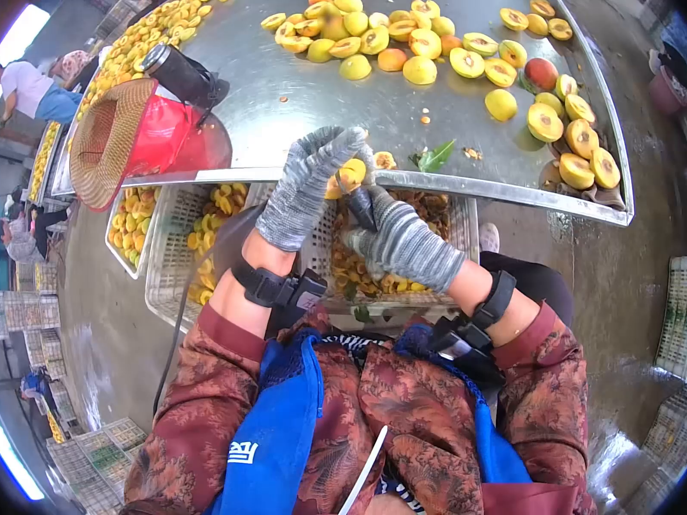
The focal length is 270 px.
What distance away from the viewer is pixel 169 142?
43.1cm

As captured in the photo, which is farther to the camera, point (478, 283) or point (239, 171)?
point (239, 171)

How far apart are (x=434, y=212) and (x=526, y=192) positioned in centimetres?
42.0

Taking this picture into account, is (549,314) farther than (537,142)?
No

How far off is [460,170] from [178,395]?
437 millimetres

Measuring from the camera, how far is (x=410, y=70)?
344 mm

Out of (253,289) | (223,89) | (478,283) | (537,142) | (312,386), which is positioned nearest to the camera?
(312,386)

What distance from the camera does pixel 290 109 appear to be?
41.7 cm

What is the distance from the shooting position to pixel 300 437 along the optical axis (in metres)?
0.145

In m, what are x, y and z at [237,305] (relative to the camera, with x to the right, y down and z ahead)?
(-0.103, 0.047, 0.241)

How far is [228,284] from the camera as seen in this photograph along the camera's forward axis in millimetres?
244

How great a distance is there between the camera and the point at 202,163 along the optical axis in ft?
1.502

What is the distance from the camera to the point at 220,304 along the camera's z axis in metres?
0.241

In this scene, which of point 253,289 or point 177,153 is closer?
point 253,289

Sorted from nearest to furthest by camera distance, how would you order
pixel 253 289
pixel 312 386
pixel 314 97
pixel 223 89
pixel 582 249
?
pixel 312 386 → pixel 253 289 → pixel 314 97 → pixel 223 89 → pixel 582 249

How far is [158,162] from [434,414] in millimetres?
663

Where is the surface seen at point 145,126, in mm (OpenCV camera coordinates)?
(-391, -251, 361)

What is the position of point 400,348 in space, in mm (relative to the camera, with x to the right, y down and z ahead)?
(79, 127, 348)

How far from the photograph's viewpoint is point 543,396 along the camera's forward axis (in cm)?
17.3

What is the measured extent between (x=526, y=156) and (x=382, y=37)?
31.6cm

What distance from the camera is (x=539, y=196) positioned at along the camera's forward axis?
272 millimetres

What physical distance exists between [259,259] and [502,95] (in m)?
0.426

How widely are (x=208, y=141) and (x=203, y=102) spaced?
5.18 inches
